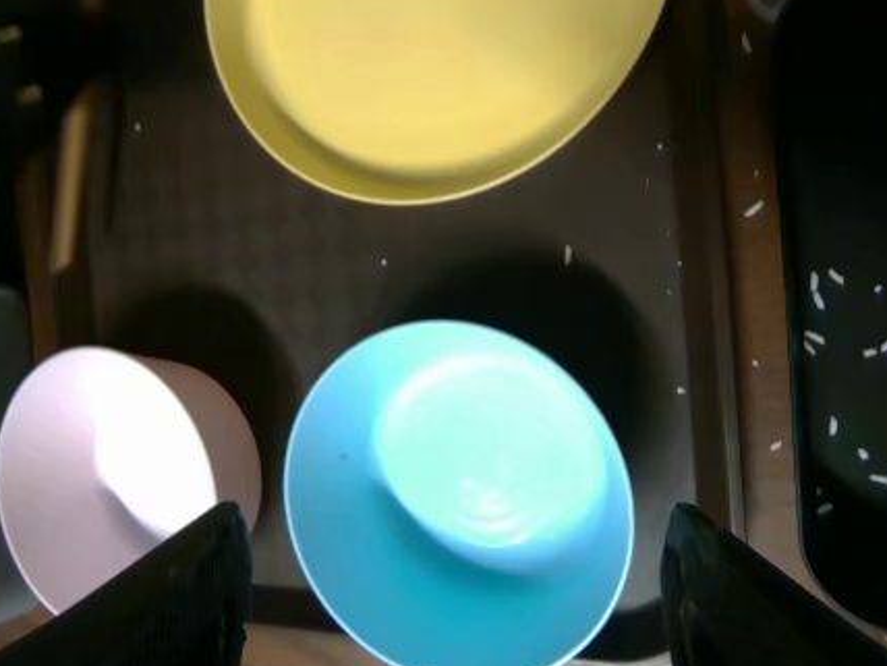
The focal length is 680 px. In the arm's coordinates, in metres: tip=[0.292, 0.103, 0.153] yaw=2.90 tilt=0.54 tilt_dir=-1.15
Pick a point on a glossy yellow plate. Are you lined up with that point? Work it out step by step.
Glossy yellow plate: at (419, 61)
Going straight down, the gripper lands at: (599, 408)
Offset right in the image ≈ -0.070 m
Offset up in the image ≈ 0.132 m
Image right, in the arm's axes = (cos(yaw), sin(yaw)) = (cos(2.90), sin(2.90)) = (-0.971, 0.239)
Image up, in the arm's axes = (-sin(yaw), cos(yaw)) = (-0.239, -0.971)
Move = offset right × image right + offset up × image up = -0.070 × (-0.971, 0.239) + 0.132 × (-0.239, -0.971) = (0.036, -0.145) m
Target = tip + move = (0.292, 0.103) + (0.036, -0.145) = (0.328, -0.042) m
Distance to move = √(0.036² + (-0.145)²) = 0.149 m
Lined up (within 0.02 m)? 0.149 ≥ 0.02, so no
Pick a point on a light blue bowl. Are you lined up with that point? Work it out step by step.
Light blue bowl: at (461, 494)
Going straight down, the gripper lands at: (599, 408)
Offset right in the image ≈ -0.054 m
Offset up in the image ≈ -0.037 m
Image right, in the arm's axes = (cos(yaw), sin(yaw)) = (cos(2.90), sin(2.90)) = (-0.971, 0.239)
Image up, in the arm's axes = (-sin(yaw), cos(yaw)) = (-0.239, -0.971)
Move = offset right × image right + offset up × image up = -0.054 × (-0.971, 0.239) + (-0.037) × (-0.239, -0.971) = (0.061, 0.023) m
Target = tip + move = (0.292, 0.103) + (0.061, 0.023) = (0.353, 0.126) m
Distance to move = √(0.061² + 0.023²) = 0.065 m
Lined up (within 0.02 m)? 0.065 ≥ 0.02, so no
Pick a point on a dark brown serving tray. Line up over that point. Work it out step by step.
Dark brown serving tray: at (253, 270)
Going straight down, the gripper lands at: (599, 408)
Offset right in the image ≈ -0.150 m
Offset up in the image ≈ 0.052 m
Image right, in the arm's axes = (cos(yaw), sin(yaw)) = (cos(2.90), sin(2.90)) = (-0.971, 0.239)
Image up, in the arm's axes = (-sin(yaw), cos(yaw)) = (-0.239, -0.971)
Move = offset right × image right + offset up × image up = -0.150 × (-0.971, 0.239) + 0.052 × (-0.239, -0.971) = (0.133, -0.086) m
Target = tip + move = (0.292, 0.103) + (0.133, -0.086) = (0.425, 0.017) m
Distance to move = √(0.133² + (-0.086)²) = 0.158 m
Lined up already (within 0.02 m)? 0.158 ≥ 0.02, so no
